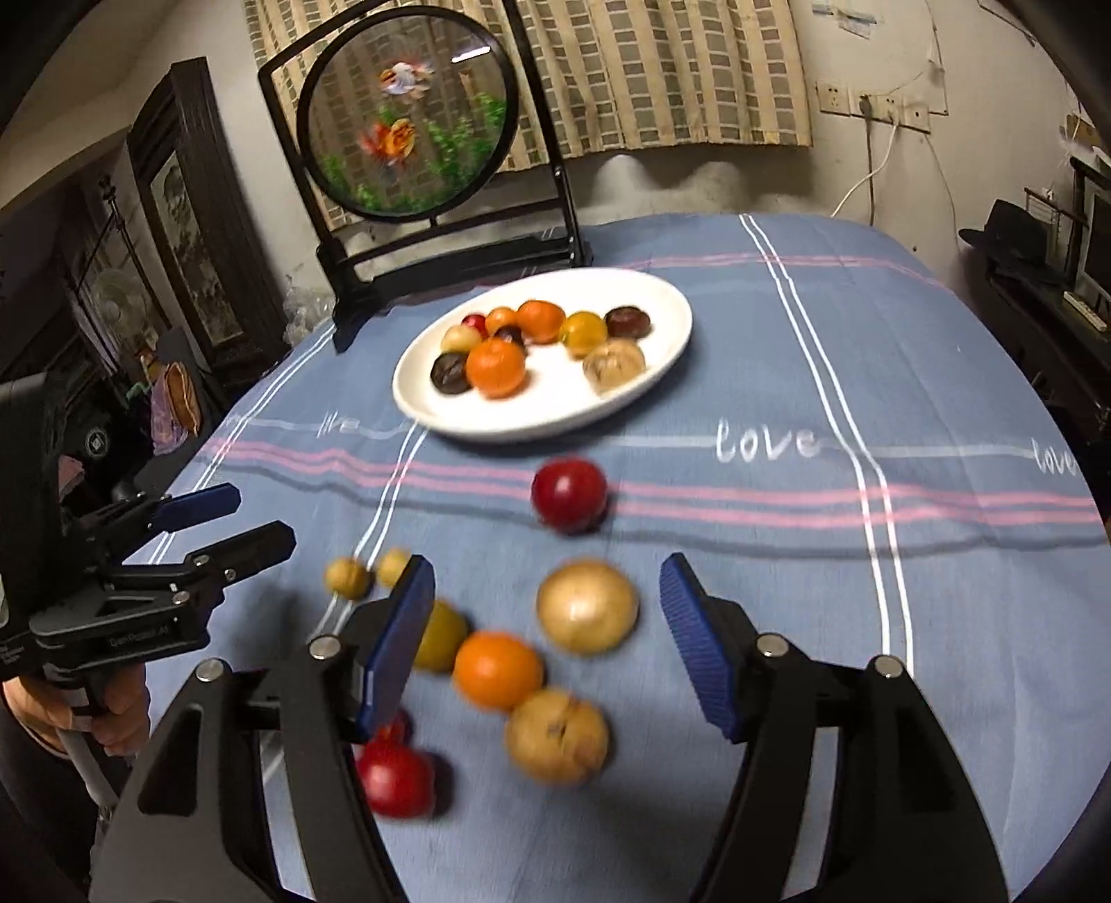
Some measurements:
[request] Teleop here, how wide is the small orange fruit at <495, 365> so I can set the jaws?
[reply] 45 mm.
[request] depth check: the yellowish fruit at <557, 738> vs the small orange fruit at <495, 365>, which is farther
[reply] The small orange fruit.
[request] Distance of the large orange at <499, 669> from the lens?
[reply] 157 mm.
